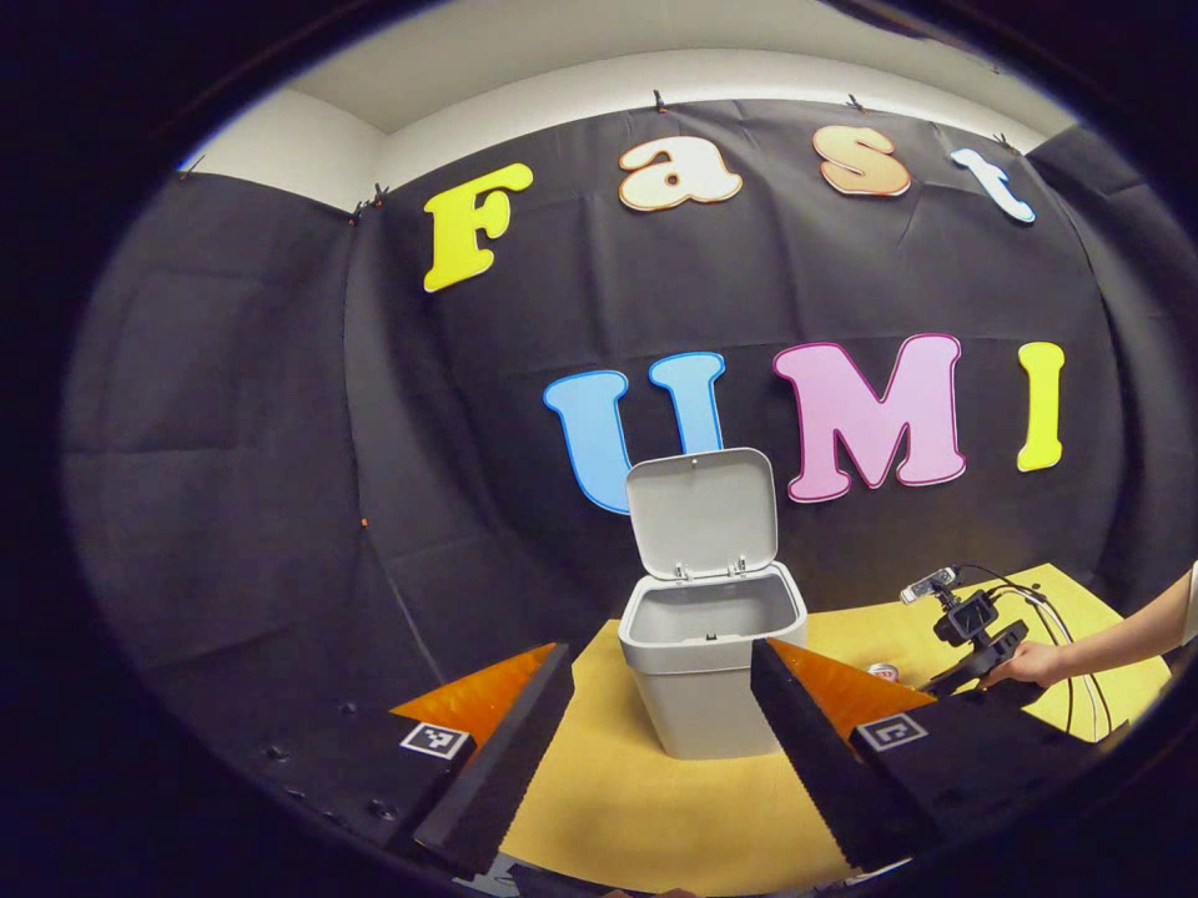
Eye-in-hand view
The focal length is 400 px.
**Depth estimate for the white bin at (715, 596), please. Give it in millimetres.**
572

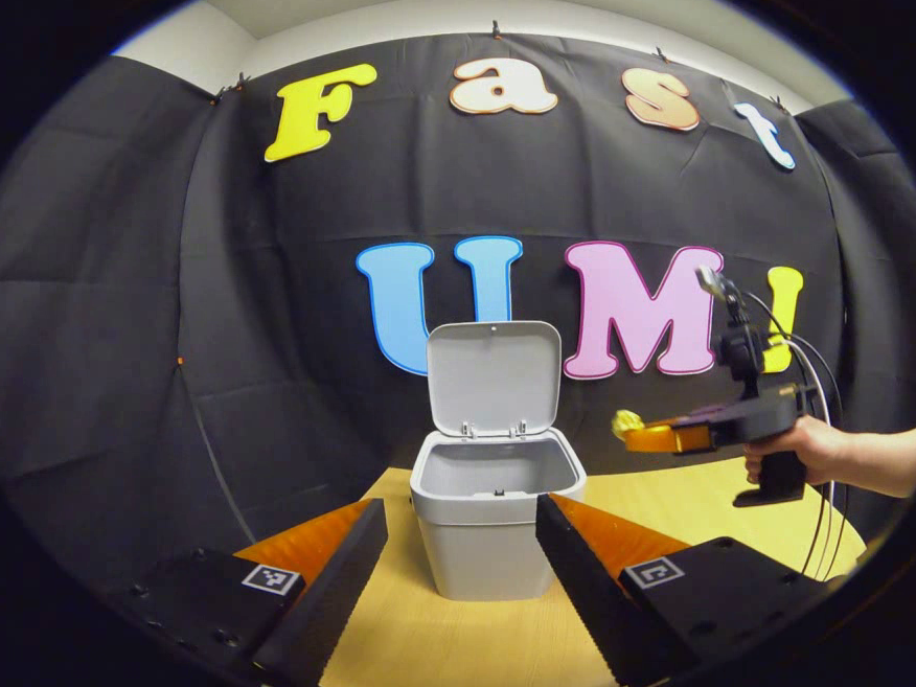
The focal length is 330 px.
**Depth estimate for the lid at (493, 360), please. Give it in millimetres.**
480

